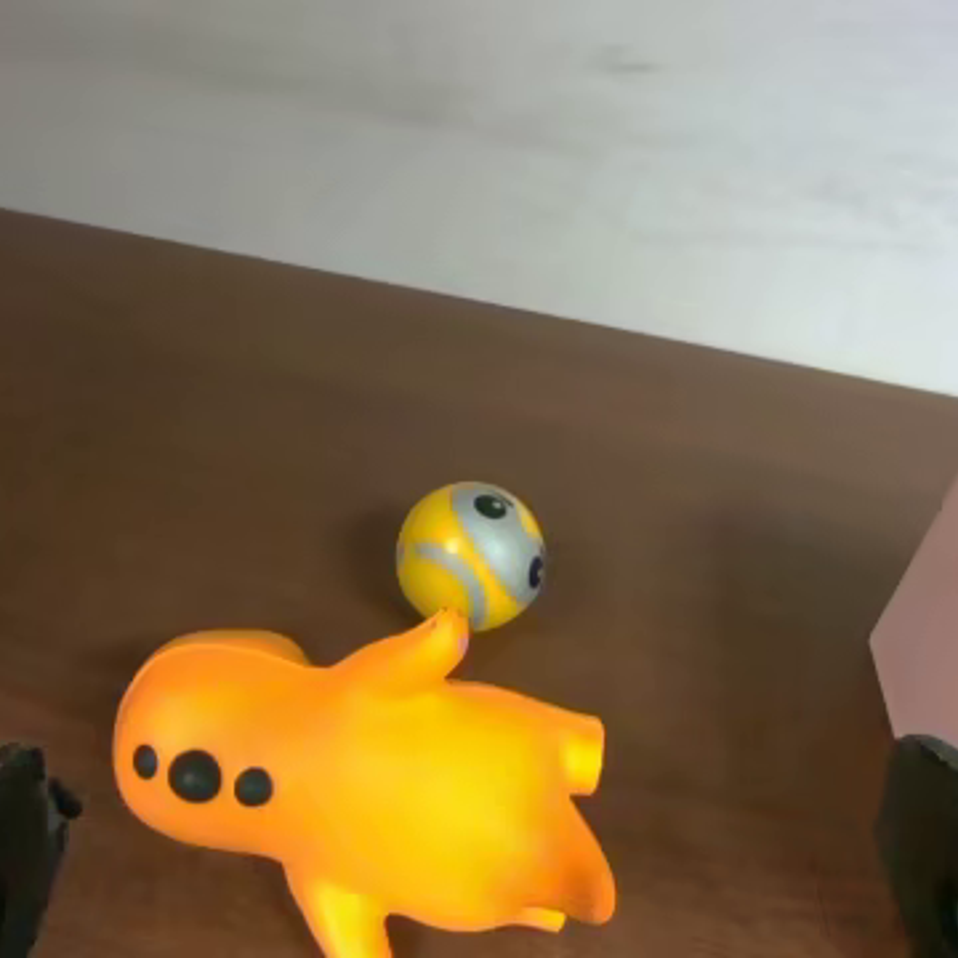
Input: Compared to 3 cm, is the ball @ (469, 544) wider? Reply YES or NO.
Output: YES.
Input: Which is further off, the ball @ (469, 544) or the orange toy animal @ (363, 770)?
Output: The ball is farther.
